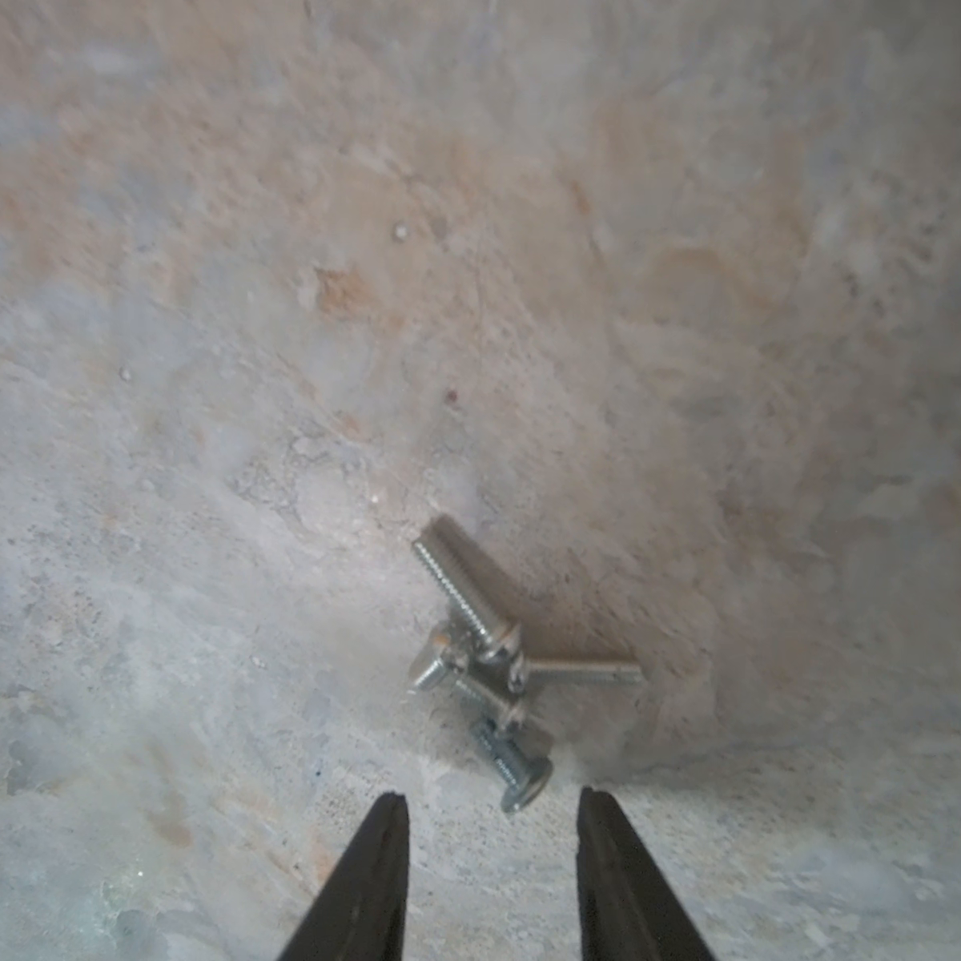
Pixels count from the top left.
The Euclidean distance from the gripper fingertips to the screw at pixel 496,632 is 1.2 inches.
